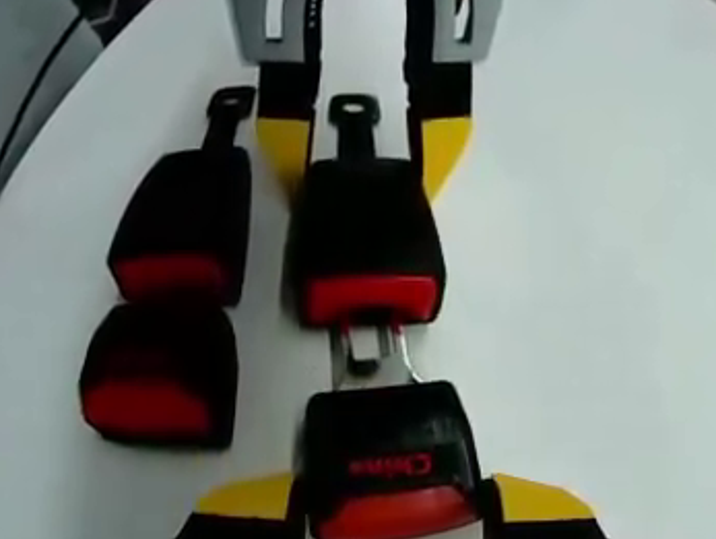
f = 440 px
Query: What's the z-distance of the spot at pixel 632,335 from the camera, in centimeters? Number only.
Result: 16.6
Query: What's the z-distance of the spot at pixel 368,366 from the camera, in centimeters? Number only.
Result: 15.2
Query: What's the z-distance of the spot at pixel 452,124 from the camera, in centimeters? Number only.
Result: 17.4
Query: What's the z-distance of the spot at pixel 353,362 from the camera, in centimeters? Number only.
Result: 15.3
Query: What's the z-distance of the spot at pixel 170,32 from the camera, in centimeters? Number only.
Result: 32.6
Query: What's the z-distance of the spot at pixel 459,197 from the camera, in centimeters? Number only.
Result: 21.0
